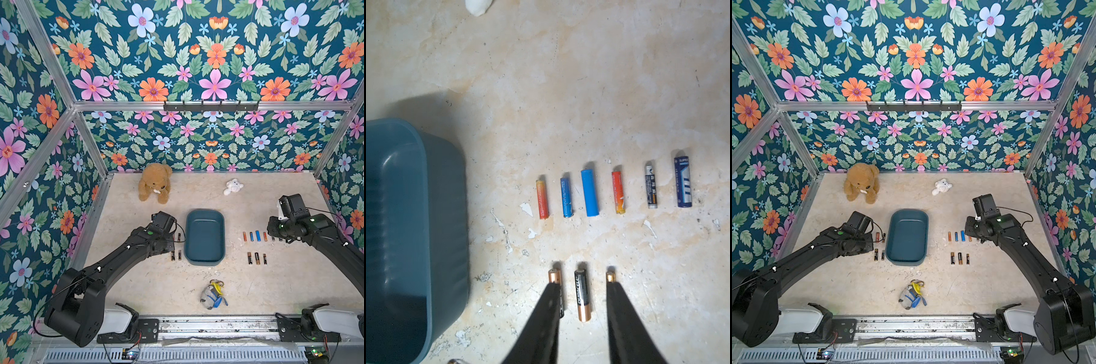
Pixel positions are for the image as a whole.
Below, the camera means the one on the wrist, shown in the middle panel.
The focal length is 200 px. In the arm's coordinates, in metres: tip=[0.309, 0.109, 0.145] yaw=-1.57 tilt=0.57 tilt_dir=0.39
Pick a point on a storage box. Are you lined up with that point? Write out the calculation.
Storage box: at (381, 239)
Going straight down, the gripper lands at: (604, 234)
Offset right in the picture ~ -0.309 m
Offset up in the picture ~ -0.019 m
Picture right, in the arm's axes = (cos(yaw), sin(yaw)) = (cos(-1.57), sin(-1.57)) = (0.001, -1.000)
Picture up, in the arm's axes = (-sin(yaw), cos(yaw)) = (1.000, 0.001)
Move = offset right * picture right + offset up * picture up = -0.309 * (0.001, -1.000) + (-0.019) * (1.000, 0.001) = (-0.019, 0.309) m
Goal = tip + move = (0.309, 0.109) + (-0.019, 0.309) = (0.290, 0.418) m
Distance to move = sqrt((-0.019)**2 + 0.309**2) = 0.310 m
Lined up (within 0.02 m)? 0.310 >= 0.02, so no
